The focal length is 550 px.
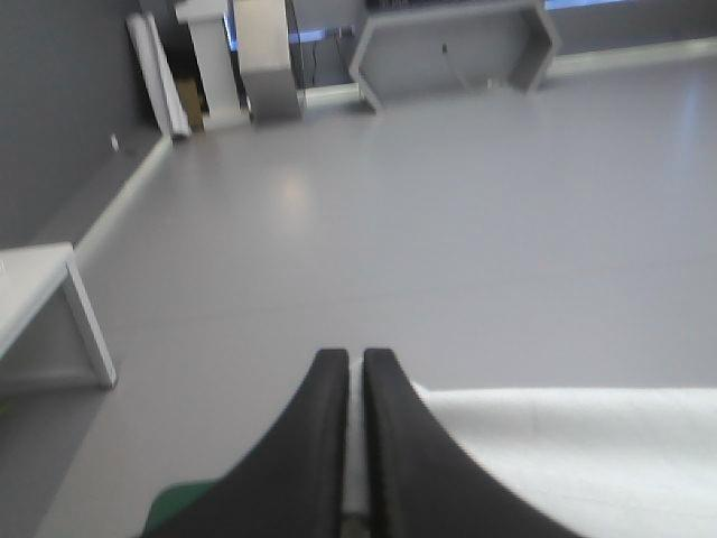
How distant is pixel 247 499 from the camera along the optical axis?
0.068 meters

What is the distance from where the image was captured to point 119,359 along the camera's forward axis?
2480 mm

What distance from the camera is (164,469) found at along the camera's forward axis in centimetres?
188.7

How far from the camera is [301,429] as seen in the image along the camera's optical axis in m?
0.085

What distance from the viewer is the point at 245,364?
2.316m

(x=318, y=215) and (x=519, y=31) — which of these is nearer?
(x=318, y=215)

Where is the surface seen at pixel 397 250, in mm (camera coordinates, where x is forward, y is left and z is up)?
(2930, -230, -48)

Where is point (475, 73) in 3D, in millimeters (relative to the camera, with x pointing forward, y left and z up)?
(5380, -1176, 1628)

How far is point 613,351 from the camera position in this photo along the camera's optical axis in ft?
6.597

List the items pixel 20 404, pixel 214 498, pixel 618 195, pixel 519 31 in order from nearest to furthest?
pixel 214 498
pixel 20 404
pixel 618 195
pixel 519 31

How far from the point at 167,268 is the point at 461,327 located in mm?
1786

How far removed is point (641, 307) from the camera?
2.210 metres

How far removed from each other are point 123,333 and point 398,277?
4.400 feet

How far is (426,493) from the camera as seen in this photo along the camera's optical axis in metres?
0.067

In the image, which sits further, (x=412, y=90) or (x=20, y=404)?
(x=412, y=90)

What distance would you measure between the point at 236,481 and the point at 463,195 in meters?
3.403

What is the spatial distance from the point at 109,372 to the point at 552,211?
7.649ft

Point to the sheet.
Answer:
(583, 460)
